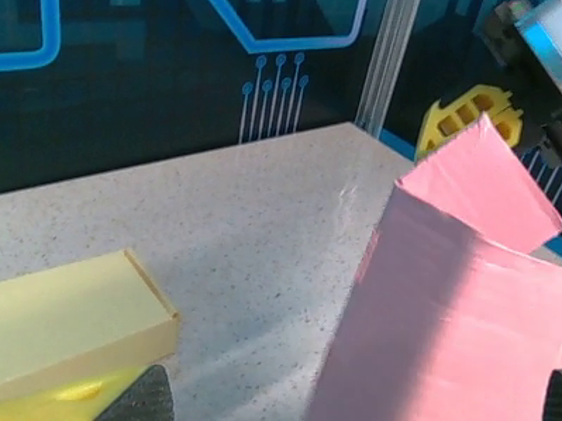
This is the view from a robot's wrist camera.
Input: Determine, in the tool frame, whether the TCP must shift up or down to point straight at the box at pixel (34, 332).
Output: Down.
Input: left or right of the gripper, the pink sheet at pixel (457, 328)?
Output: Right.
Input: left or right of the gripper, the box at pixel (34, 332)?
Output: Left.
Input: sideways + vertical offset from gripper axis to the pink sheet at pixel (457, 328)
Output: Right by 1.2 in, down by 1.5 in.
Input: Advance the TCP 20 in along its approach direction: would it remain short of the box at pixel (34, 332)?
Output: No.
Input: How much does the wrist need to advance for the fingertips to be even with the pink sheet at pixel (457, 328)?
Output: Approx. 2.4 in.
